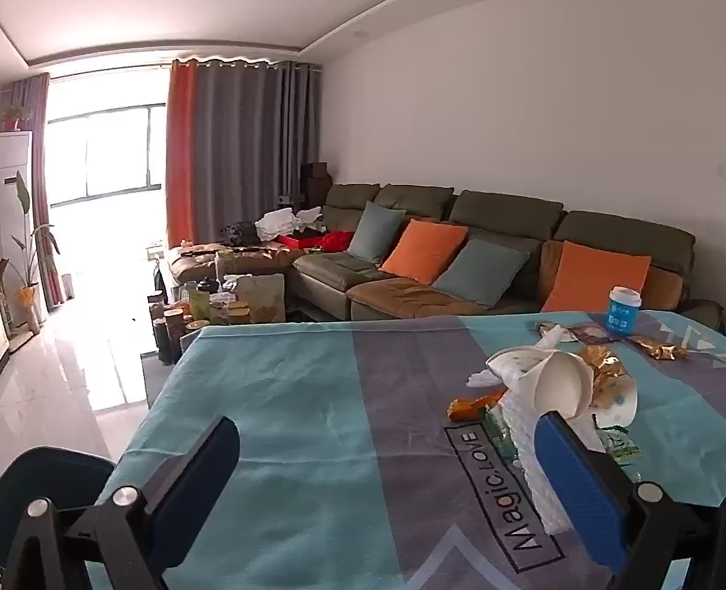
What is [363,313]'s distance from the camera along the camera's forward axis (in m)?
1.881

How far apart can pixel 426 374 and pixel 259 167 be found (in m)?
3.773

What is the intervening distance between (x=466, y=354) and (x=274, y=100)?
394.7cm

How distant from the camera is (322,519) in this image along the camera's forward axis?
213mm

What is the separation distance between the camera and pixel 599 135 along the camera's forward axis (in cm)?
150.9

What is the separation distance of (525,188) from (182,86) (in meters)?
3.322

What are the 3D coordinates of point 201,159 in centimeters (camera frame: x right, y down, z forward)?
(-165.2, -138.5, 329.6)

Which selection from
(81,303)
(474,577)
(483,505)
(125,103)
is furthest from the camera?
(125,103)

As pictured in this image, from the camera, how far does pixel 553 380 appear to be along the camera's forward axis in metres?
0.231

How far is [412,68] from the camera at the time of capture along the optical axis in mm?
2584

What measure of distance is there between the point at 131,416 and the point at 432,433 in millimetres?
1663

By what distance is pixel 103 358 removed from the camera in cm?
191.2

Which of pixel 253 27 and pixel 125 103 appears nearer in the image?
pixel 253 27

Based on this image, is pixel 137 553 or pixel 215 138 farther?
pixel 215 138

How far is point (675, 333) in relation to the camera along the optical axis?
1.622 ft

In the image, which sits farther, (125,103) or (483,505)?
(125,103)

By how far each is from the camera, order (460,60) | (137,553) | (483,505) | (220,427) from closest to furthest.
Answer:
1. (137,553)
2. (220,427)
3. (483,505)
4. (460,60)

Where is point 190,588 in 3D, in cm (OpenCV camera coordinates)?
(-10.7, 17.1, 14.6)

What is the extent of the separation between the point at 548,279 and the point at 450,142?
53.18 inches

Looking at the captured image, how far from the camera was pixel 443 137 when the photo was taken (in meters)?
2.460

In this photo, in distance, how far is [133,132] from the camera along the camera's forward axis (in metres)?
3.575

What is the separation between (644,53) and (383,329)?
203.3 cm

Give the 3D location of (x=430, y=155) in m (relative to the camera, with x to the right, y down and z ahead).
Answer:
(0.494, -1.059, 2.594)
